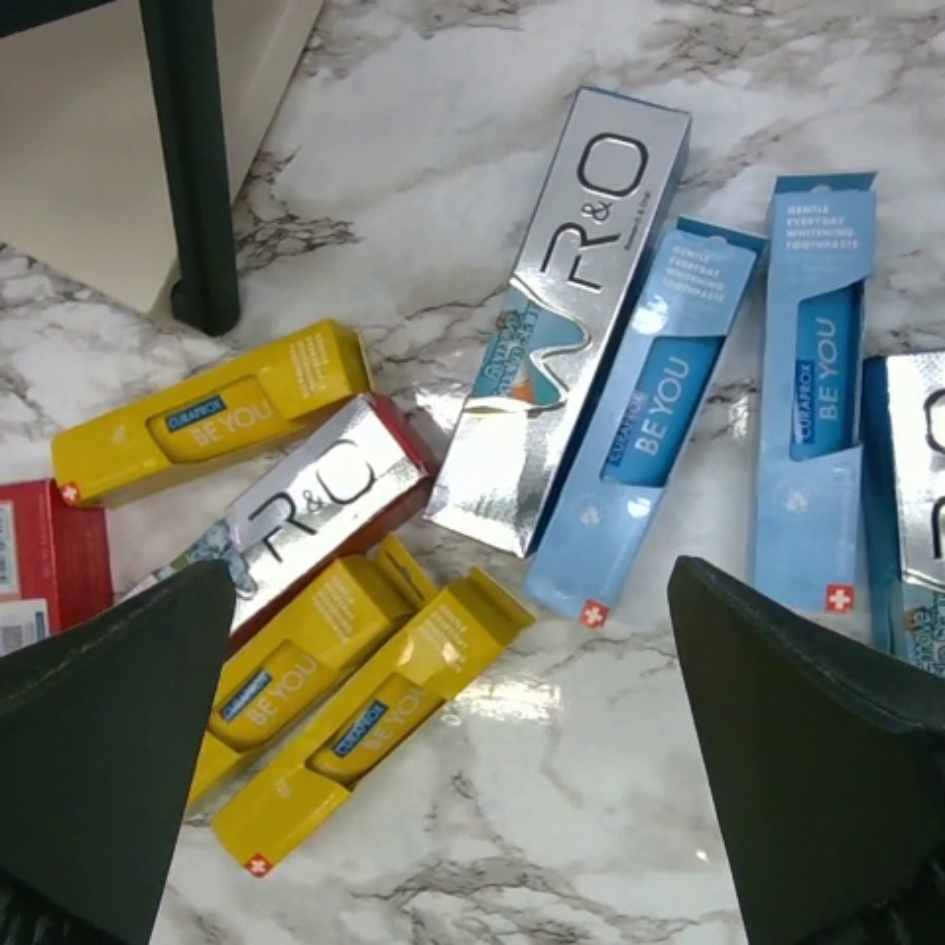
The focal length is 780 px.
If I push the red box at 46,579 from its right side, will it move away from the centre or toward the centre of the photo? Away from the centre.
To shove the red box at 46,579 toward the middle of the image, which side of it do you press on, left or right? Left.
